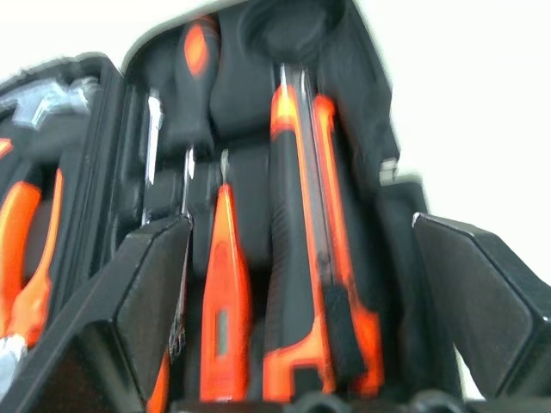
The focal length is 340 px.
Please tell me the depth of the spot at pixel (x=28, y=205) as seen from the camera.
0.182 m
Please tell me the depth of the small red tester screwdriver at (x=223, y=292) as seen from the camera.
0.126 m
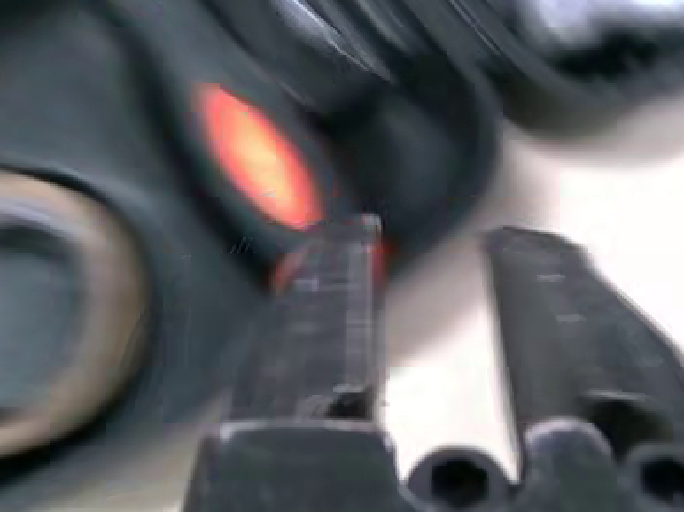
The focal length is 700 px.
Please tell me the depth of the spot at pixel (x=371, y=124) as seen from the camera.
0.159 m
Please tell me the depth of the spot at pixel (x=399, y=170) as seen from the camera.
0.155 m
